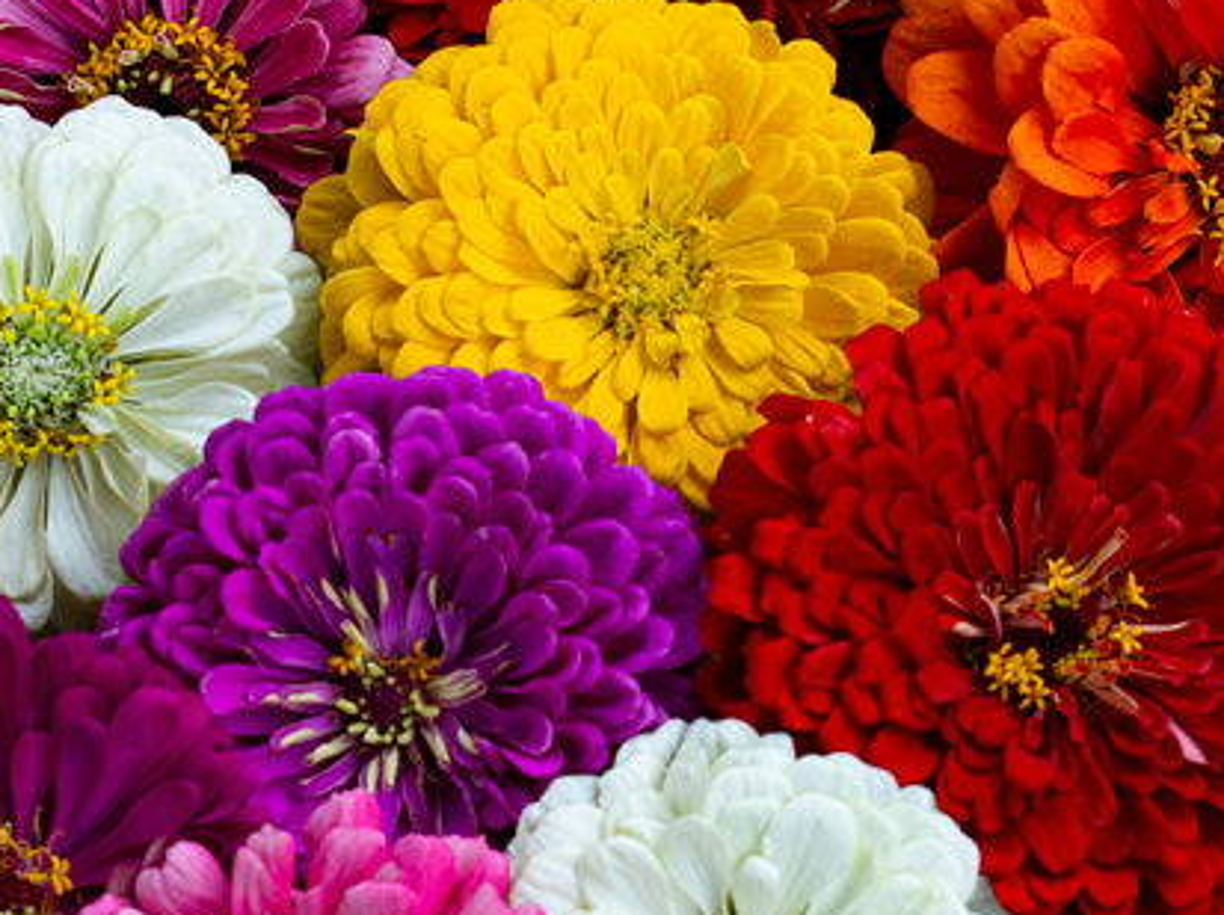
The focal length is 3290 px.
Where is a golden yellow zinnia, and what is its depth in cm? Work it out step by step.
Position in the image: (623, 220)
Edges: (303, 202), (926, 238)
Size in pixels = sqrt((926 - 303)^2 + (238 - 202)^2) = 624 px
Actual size: about 10.2 cm
Distance = focal length * actual size / size in pixels = 3290 * 10.2 / 624 = 53.8 cm
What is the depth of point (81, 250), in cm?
54.1
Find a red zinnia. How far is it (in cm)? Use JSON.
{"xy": [1056, 605], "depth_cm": 52.1}
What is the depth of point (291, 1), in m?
0.569
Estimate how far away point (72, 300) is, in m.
0.542
